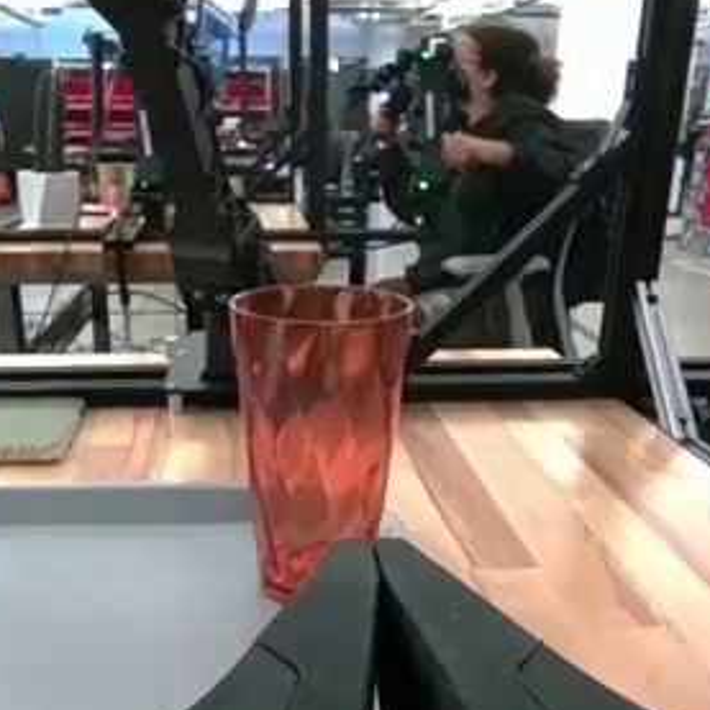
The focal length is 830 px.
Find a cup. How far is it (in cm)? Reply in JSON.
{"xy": [324, 337], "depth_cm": 38.0}
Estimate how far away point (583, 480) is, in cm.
59.9
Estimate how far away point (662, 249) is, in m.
0.711
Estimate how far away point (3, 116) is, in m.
4.411
